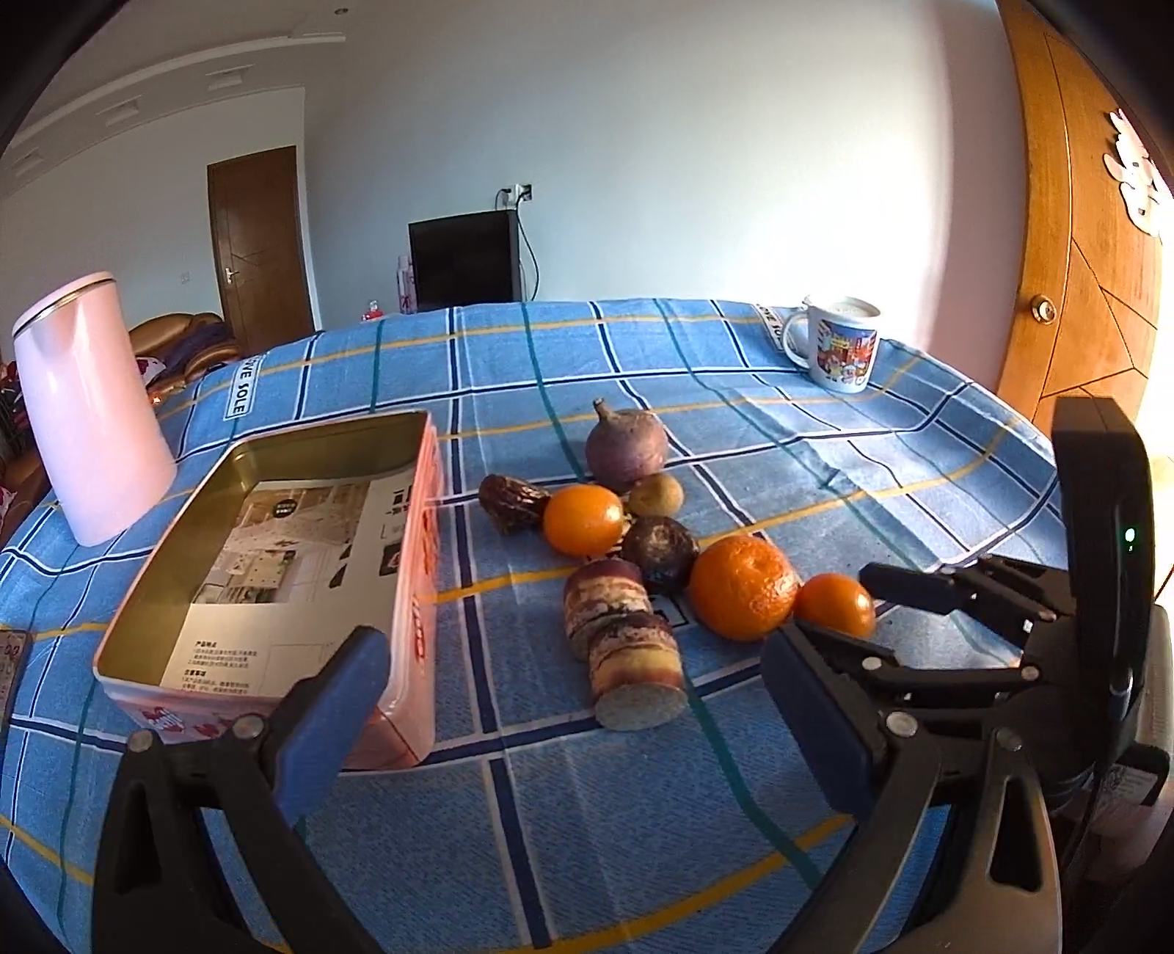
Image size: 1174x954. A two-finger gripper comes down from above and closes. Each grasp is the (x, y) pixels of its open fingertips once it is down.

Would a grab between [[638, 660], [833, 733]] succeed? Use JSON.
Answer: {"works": false, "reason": "finger_hits_object"}

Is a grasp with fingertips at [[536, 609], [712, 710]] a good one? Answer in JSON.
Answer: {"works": true}

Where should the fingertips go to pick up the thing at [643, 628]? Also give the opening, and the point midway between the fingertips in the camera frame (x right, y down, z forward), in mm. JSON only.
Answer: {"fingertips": [[548, 672], [685, 636]], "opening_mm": 56, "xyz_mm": [17, 59, 165]}

